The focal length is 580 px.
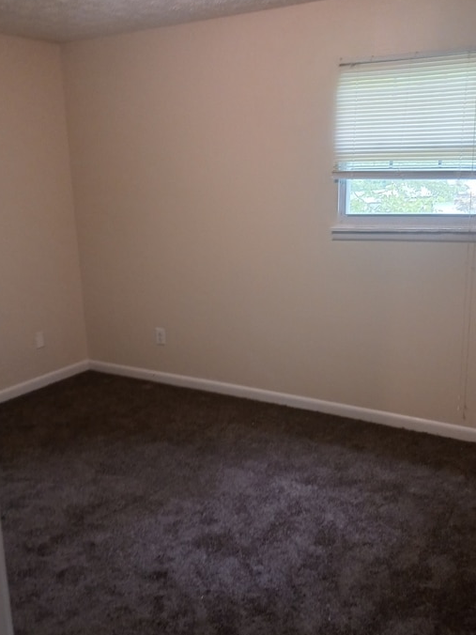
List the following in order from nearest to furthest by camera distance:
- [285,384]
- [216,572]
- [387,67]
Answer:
1. [216,572]
2. [387,67]
3. [285,384]

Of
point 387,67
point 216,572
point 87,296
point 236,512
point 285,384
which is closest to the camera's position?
point 216,572

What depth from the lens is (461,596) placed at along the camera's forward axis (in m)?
2.09

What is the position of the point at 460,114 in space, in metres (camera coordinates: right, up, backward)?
(1.16, 1.06, -3.05)

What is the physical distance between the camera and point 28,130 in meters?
4.18

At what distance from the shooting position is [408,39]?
3.12m

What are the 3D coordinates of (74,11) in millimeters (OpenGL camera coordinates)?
(-940, 1758, -3446)

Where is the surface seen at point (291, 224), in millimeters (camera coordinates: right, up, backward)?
(336, 579, -3680)

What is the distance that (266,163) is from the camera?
3.69 metres

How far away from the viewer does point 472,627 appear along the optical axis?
1950 mm

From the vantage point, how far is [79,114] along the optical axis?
14.3 feet

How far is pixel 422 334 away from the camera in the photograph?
11.1 ft

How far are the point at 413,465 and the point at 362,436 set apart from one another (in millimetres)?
424

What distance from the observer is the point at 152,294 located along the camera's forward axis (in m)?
4.37

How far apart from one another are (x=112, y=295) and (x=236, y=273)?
3.78 feet

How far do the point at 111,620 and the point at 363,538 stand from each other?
1078 mm

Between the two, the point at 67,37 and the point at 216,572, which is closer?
the point at 216,572

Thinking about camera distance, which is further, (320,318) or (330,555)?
(320,318)

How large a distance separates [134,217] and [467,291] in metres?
2.37

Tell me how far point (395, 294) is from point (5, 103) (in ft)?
9.38

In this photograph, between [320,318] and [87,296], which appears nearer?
[320,318]

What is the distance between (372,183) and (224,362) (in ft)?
5.20

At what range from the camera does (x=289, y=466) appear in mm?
3102
